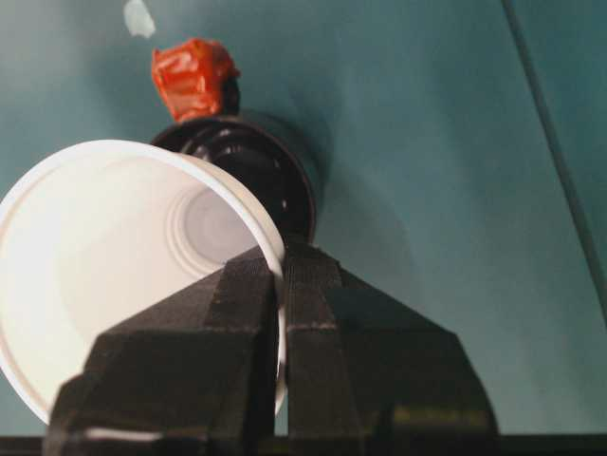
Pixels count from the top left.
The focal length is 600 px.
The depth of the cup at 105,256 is 15.7 centimeters.
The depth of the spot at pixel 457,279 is 28.7 centimeters.
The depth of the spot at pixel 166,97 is 20.4 centimeters.
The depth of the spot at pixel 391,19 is 26.1 centimeters.
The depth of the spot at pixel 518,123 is 26.7 centimeters.
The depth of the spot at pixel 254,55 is 26.9 centimeters.
